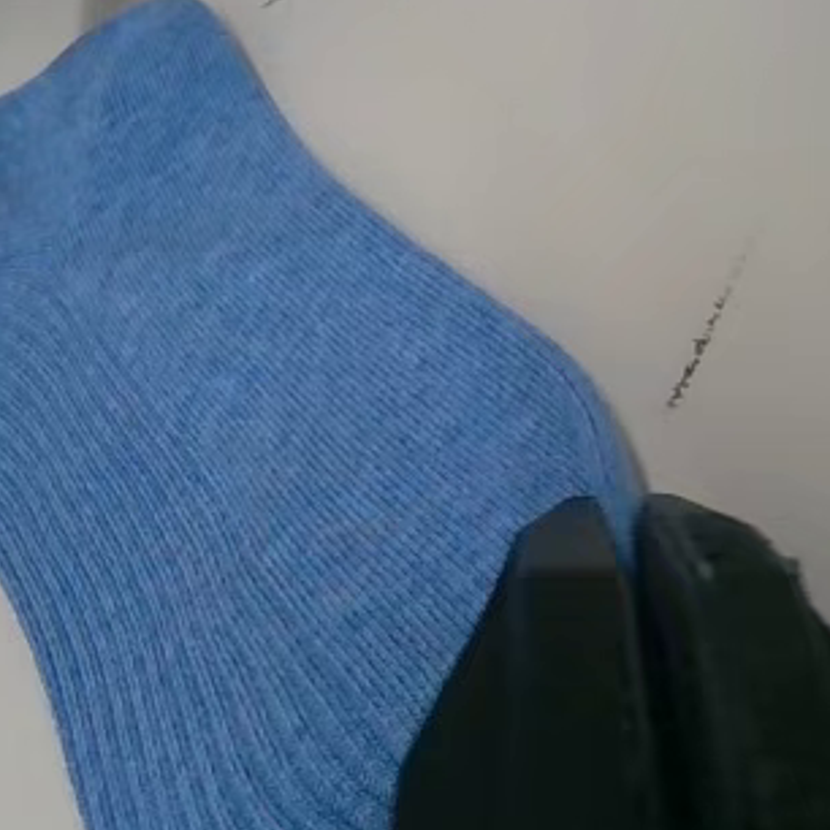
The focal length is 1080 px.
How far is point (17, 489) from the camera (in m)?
0.145
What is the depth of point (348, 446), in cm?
12.1
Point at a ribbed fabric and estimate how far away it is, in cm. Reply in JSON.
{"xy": [242, 446], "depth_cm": 12.8}
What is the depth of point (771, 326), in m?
0.119
